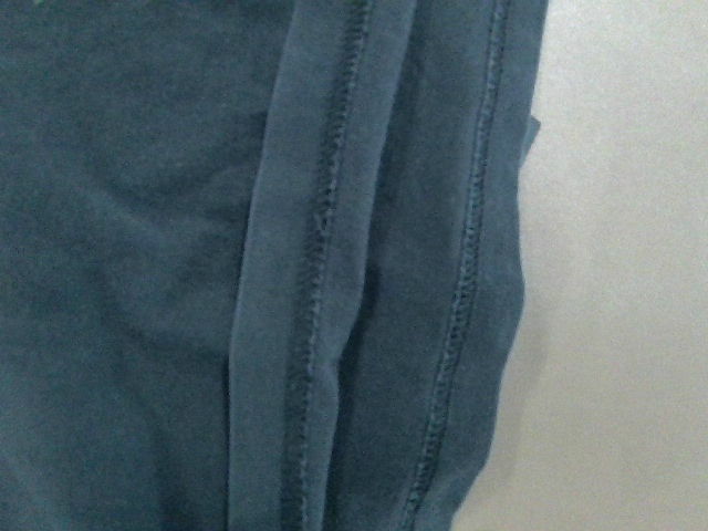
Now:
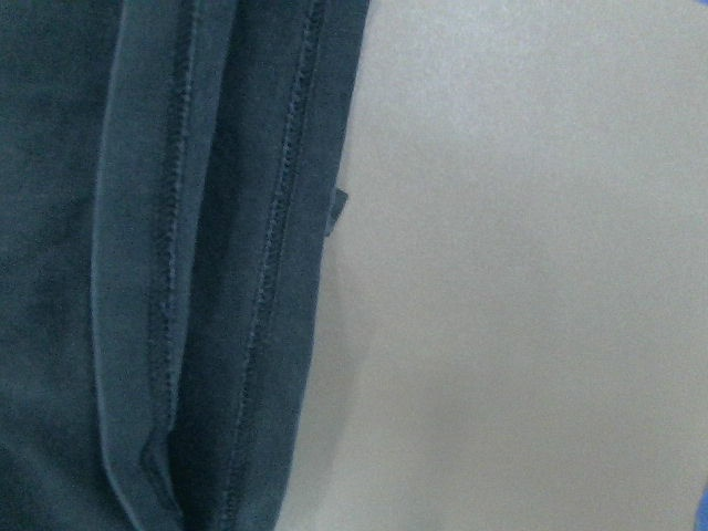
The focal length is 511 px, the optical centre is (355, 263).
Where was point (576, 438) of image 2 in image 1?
out of view
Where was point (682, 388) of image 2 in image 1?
out of view
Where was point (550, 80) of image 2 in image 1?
out of view
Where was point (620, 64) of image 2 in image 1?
out of view
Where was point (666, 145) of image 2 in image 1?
out of view
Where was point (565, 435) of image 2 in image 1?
out of view
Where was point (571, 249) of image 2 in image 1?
out of view
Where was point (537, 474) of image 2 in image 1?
out of view
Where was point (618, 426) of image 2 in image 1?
out of view
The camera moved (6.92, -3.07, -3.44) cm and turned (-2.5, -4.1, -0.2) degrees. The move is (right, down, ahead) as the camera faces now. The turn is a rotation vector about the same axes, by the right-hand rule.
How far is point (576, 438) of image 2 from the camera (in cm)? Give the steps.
Same point in image 1: out of view, so can't triangulate
Depth by eye ≈ 20.4 cm
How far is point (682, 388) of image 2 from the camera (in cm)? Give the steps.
Same point in image 1: out of view, so can't triangulate
Depth by eye ≈ 20.7 cm
